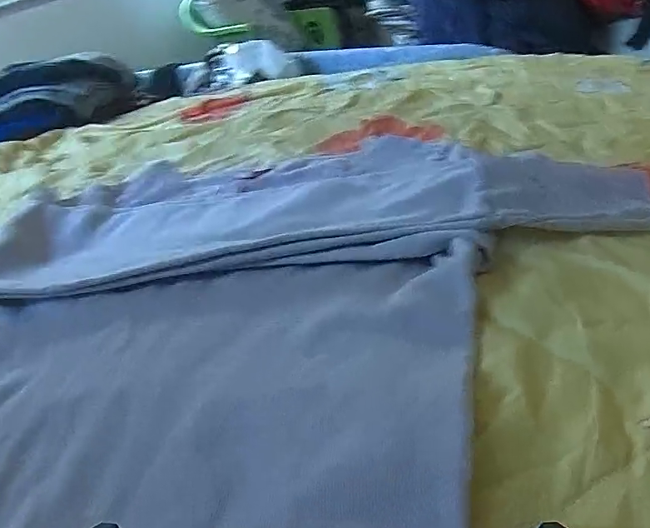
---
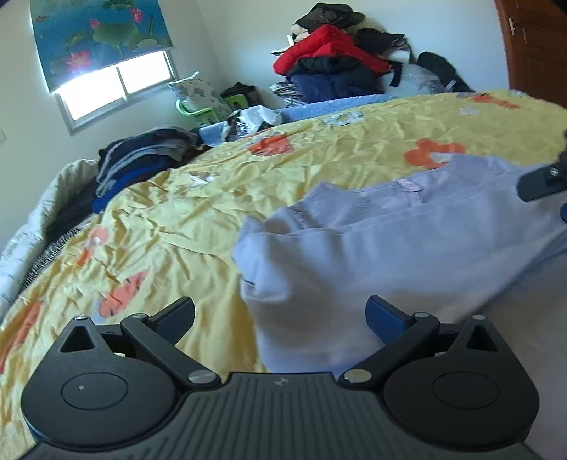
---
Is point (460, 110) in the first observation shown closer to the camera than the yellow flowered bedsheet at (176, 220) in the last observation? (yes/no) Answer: No.
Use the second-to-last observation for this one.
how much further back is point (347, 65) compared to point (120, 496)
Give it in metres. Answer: 0.777 m.
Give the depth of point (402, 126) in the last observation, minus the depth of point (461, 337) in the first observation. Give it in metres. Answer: 0.202 m.
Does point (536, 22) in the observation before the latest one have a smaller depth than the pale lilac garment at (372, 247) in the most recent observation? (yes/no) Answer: No.
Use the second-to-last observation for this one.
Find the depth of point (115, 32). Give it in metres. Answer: 2.286 m.
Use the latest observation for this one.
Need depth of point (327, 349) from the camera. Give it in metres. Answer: 0.141 m.
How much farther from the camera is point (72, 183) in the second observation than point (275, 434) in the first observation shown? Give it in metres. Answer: 0.581 m.
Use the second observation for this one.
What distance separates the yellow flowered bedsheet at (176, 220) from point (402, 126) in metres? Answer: 0.412 m.
